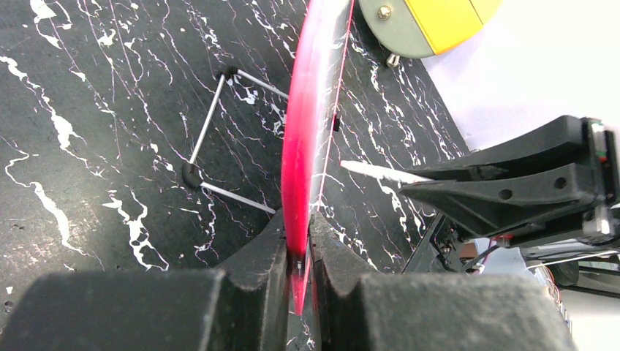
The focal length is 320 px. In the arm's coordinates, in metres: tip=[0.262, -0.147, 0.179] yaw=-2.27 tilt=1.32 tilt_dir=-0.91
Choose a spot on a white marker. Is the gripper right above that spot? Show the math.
White marker: pixel (379, 172)
Going straight down, the gripper lands at: (177, 254)
Error right in the image: about 0.115 m
Error up in the image: about 0.064 m
Image right, in the arm's axes = (cos(yaw), sin(yaw)) = (cos(-2.27), sin(-2.27)) = (-0.644, -0.765)
Image up, in the arm's axes = (-sin(yaw), cos(yaw)) = (0.765, -0.644)
Move = error right * image right + error up * image up = 0.115 * (-0.644, -0.765) + 0.064 * (0.765, -0.644) = (-0.025, -0.129) m
Target = tip + move = (0.262, -0.147) + (-0.025, -0.129) = (0.237, -0.276) m
Length of the move = sqrt((-0.025)^2 + (-0.129)^2) = 0.131 m
Lined up (within 0.02 m)? 0.131 >= 0.02, so no
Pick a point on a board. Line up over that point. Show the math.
Board: pixel (322, 47)
Going straight down, the gripper lands at: (177, 254)
Error right in the image: about -0.056 m (as if seen from straight overhead; perspective puts the point's pixel right of the landing spot)
Error up in the image: about 0.011 m
Image right, in the arm's axes = (cos(yaw), sin(yaw)) = (cos(-2.27), sin(-2.27)) = (-0.644, -0.765)
Image up, in the arm's axes = (-sin(yaw), cos(yaw)) = (0.765, -0.644)
Move = error right * image right + error up * image up = -0.056 * (-0.644, -0.765) + 0.011 * (0.765, -0.644) = (0.044, 0.036) m
Target = tip + move = (0.262, -0.147) + (0.044, 0.036) = (0.306, -0.111) m
Length of the move = sqrt(0.044^2 + 0.036^2) = 0.057 m
Lined up already (within 0.02 m)? 0.057 >= 0.02, so no
